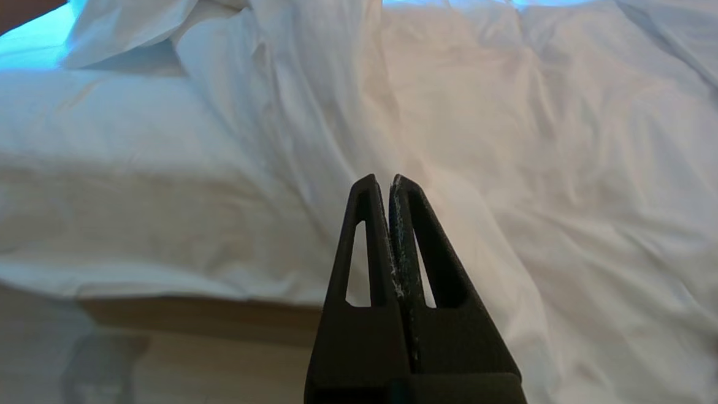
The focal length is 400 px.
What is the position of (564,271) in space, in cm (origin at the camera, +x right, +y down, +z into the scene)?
(21.2, 7.2, 40.4)

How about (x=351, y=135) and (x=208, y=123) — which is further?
(x=208, y=123)

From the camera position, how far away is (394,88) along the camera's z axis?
490 millimetres

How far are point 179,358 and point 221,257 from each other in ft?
1.401

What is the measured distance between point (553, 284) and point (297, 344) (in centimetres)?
64.1

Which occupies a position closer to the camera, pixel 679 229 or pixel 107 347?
pixel 679 229

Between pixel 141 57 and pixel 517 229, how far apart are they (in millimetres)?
645

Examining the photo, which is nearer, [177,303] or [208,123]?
[208,123]

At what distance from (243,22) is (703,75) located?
60.2 cm

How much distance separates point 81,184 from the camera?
0.556 metres

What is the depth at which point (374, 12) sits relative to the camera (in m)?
0.354

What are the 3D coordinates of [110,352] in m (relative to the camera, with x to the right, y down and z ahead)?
(-0.567, 0.344, 0.893)

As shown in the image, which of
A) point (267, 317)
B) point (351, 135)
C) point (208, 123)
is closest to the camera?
point (351, 135)

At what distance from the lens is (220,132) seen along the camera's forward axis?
524 mm

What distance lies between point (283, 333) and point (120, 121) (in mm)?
562

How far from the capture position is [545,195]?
435 millimetres

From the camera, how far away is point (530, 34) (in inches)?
25.89

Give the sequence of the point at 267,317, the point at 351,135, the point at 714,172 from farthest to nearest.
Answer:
the point at 267,317 > the point at 714,172 > the point at 351,135

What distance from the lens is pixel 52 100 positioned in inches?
23.12

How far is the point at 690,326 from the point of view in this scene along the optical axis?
1.324ft

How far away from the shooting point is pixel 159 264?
0.637 m

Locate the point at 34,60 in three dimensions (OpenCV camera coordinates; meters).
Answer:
(-0.564, -0.245, 0.683)

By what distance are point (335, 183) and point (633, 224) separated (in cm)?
31.1
